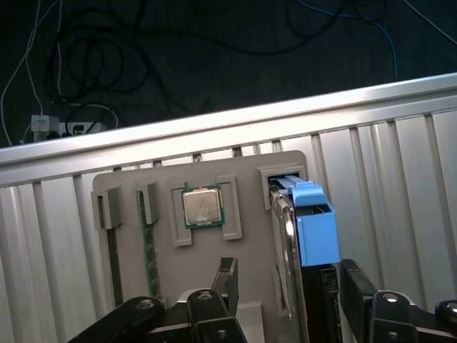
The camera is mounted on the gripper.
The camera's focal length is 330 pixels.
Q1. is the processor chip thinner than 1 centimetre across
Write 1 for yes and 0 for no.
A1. 0

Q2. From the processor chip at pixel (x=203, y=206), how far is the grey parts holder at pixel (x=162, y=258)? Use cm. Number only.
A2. 6.7

